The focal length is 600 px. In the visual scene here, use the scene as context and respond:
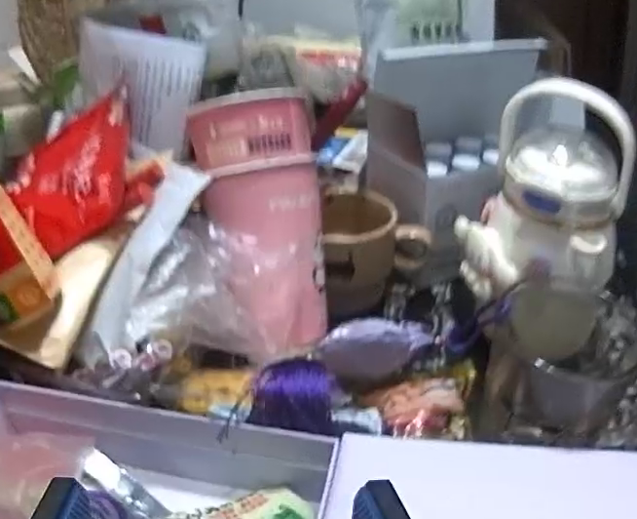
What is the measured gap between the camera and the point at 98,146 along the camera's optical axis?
0.445 m

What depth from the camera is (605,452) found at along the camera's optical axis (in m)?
0.270

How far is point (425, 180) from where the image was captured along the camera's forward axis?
0.461m

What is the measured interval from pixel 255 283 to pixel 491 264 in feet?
0.524

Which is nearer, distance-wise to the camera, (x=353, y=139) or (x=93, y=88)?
(x=93, y=88)

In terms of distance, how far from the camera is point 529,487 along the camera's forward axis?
0.842 feet

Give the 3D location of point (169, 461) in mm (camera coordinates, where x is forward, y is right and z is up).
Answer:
(328, -85, -118)

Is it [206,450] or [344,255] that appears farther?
[344,255]

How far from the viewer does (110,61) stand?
46.2 centimetres

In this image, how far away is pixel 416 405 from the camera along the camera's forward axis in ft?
1.108

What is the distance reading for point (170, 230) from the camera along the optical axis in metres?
0.355

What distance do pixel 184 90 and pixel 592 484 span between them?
390 mm

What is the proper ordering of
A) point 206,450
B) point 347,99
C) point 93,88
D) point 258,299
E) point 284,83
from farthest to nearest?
point 284,83 → point 93,88 → point 347,99 → point 258,299 → point 206,450

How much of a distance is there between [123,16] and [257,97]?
21.9cm

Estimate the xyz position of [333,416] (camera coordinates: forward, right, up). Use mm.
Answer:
(309, 9, -82)

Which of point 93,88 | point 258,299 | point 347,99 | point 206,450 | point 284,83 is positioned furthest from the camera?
point 284,83

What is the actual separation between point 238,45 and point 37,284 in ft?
0.865

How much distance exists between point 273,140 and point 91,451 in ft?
0.711

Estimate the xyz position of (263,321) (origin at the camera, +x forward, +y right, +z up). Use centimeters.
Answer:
(35.0, -3.2, -3.6)

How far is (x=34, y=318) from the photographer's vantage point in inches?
13.01

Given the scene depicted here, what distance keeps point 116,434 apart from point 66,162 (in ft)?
0.782

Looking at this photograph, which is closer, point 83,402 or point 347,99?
point 83,402

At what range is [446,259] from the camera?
503 mm
